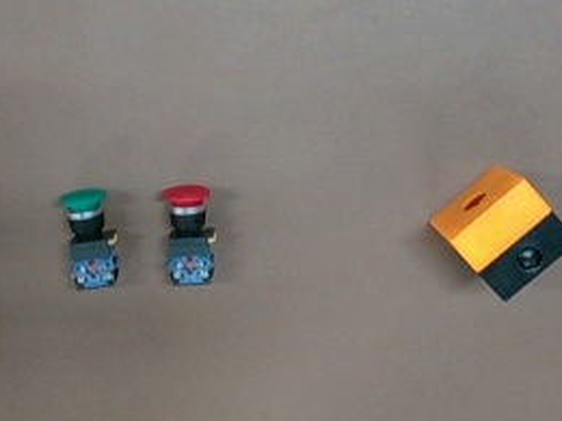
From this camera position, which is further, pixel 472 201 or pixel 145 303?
pixel 145 303

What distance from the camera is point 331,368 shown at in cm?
73.1

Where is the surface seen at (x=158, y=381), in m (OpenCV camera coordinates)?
(-0.107, 0.149, 0.726)

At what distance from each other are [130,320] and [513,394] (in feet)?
1.105

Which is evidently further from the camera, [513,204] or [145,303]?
[145,303]

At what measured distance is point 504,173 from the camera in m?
0.664

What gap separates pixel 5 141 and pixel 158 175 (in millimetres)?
131

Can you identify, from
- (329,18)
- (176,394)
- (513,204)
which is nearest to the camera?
(513,204)

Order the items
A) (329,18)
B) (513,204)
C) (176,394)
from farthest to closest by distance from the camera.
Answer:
(176,394) → (329,18) → (513,204)

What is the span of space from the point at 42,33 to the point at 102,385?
30.6cm

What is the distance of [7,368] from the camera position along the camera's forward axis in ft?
2.356

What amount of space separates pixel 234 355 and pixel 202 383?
3.8 cm

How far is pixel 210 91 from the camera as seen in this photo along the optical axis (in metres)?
0.678

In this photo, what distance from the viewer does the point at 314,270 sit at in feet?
2.337

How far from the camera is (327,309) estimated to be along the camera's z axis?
0.720m

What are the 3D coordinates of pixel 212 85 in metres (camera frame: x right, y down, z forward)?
(-0.056, -0.102, 0.677)

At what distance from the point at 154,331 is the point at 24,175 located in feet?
0.565

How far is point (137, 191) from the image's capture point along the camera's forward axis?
69.2 centimetres

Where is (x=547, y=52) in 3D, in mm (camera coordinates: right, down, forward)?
(212, -127, 683)

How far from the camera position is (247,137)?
687 millimetres

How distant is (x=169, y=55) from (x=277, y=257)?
7.52 inches

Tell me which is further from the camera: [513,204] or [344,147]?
[344,147]

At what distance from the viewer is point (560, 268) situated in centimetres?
72.2
